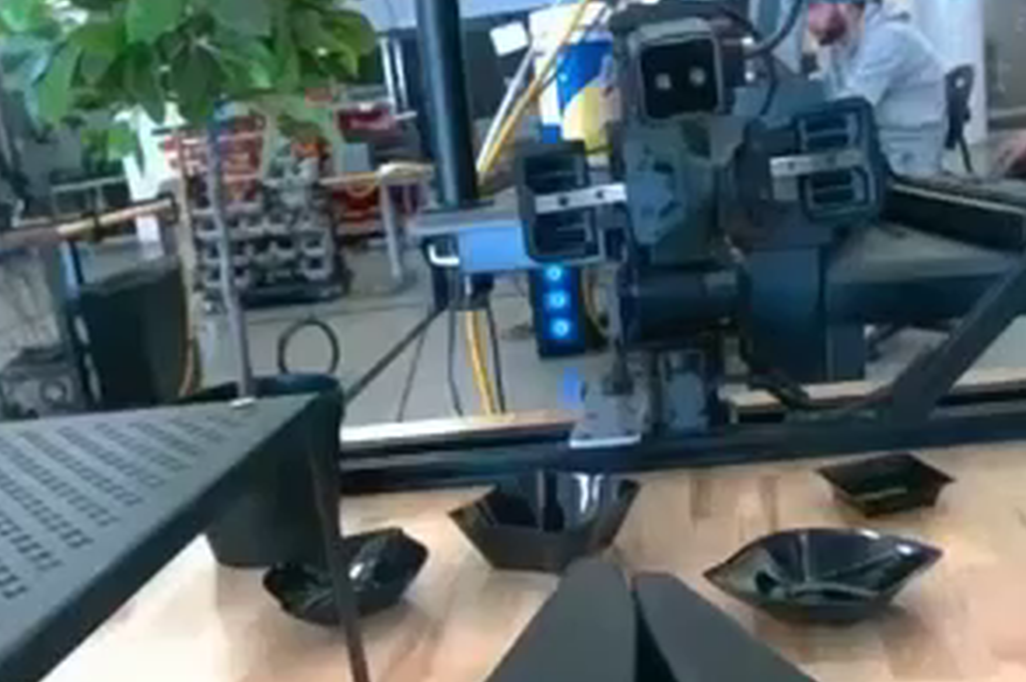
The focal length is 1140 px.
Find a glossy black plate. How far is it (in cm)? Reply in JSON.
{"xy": [821, 578], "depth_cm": 63.8}
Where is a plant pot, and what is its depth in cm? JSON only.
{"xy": [267, 533], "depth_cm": 72.9}
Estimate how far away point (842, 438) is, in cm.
86.9
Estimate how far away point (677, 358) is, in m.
0.882
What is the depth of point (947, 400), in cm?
89.2
